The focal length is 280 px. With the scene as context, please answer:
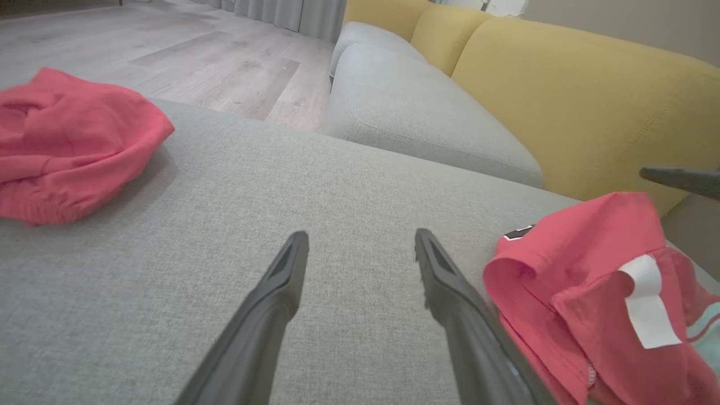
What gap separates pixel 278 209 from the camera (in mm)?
244

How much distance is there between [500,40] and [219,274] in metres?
1.41

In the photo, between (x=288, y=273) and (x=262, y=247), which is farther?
(x=262, y=247)

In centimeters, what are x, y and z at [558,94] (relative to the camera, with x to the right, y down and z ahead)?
(57.7, -35.1, 78.2)

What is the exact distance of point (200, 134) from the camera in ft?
1.02

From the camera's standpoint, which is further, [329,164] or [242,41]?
[242,41]

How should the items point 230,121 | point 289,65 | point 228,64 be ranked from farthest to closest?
point 289,65
point 228,64
point 230,121

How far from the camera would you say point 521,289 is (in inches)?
8.09

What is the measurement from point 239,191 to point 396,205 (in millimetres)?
157

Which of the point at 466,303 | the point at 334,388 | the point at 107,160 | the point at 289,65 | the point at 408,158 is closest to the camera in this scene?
the point at 466,303

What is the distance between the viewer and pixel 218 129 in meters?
0.33

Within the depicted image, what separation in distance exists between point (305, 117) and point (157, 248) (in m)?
1.29

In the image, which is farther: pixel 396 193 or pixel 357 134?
pixel 357 134

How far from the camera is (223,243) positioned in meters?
0.20

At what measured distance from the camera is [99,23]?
1631mm

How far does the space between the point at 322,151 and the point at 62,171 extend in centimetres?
24.6

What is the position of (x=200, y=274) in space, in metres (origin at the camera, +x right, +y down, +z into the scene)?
(-0.106, 0.040, 0.180)

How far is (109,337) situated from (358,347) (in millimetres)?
139

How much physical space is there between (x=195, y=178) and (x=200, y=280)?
0.372ft

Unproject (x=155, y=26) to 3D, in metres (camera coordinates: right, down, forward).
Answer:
(-1.452, -1.336, 1.860)

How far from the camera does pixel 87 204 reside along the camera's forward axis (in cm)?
17.0

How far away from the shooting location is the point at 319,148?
36.3cm

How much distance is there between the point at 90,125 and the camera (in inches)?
6.95
